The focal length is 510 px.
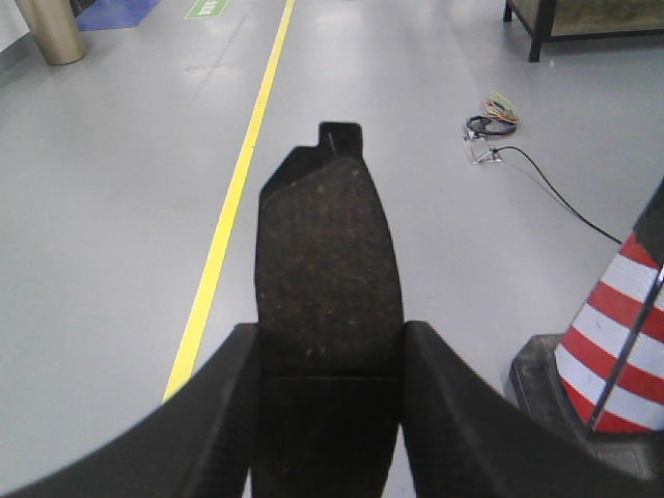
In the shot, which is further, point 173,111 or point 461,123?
point 173,111

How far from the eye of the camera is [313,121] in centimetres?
235.7

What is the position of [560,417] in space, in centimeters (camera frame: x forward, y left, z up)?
(110.9, -49.4, -39.8)

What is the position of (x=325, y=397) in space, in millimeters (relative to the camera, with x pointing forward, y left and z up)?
(121, 1, -39)

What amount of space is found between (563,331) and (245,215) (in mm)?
1098

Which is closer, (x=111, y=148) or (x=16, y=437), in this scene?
(x=16, y=437)

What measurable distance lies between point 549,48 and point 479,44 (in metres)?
0.37

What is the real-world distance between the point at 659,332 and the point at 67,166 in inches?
87.66

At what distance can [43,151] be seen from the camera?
236.4cm

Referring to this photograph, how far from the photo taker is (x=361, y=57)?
291.8 cm

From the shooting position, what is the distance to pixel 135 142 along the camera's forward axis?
2.36 metres

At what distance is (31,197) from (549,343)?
6.410 feet

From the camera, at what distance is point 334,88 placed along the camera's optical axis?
2.62 m

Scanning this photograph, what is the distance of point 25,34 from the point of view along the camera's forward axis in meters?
3.38

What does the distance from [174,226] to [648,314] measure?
1473 mm

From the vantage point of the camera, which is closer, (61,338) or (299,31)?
(61,338)

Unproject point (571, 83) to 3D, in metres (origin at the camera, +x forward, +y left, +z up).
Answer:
(2.446, -1.139, 0.709)

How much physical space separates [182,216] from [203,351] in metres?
0.66

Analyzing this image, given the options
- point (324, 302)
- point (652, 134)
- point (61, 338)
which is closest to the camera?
point (324, 302)

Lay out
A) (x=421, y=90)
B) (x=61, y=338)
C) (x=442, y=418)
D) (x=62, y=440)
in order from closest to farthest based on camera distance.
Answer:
1. (x=442, y=418)
2. (x=62, y=440)
3. (x=61, y=338)
4. (x=421, y=90)

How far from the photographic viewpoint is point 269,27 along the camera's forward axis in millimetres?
3458

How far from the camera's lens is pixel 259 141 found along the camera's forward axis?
2265 mm

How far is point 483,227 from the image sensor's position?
1704mm
